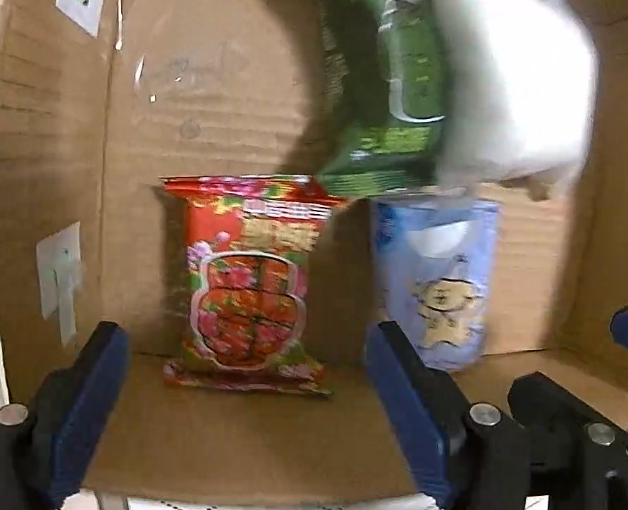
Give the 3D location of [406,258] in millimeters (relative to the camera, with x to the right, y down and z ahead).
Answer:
(44, 2, 202)

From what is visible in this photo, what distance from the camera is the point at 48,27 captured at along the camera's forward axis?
109 mm

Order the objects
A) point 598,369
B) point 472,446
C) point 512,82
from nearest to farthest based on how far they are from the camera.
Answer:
point 472,446
point 512,82
point 598,369

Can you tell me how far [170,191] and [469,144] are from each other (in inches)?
5.33

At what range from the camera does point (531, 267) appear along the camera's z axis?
0.258m

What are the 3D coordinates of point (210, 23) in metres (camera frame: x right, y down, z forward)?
(-0.047, -0.111, 0.182)

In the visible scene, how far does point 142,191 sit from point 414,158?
5.03 inches

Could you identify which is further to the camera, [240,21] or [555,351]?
[555,351]

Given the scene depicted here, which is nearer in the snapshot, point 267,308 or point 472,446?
point 472,446

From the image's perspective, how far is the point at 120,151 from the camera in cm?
18.8

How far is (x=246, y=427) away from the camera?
0.188 metres

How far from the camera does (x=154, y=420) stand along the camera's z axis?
7.07 inches

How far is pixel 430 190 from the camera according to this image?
19.3 cm

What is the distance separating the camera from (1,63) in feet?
0.292

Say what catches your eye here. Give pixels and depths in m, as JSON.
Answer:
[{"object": "cartoon bear", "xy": [440, 277], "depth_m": 0.214}, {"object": "cardboard box", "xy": [46, 128], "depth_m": 0.125}, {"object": "red flowered packet", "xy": [249, 284], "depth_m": 0.199}, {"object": "green packet", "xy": [376, 86], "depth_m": 0.163}, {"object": "white soft bag", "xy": [511, 86], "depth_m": 0.154}]

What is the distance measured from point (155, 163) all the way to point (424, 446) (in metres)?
0.172

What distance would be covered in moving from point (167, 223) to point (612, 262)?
0.287 metres

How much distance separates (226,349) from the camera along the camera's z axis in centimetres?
20.6
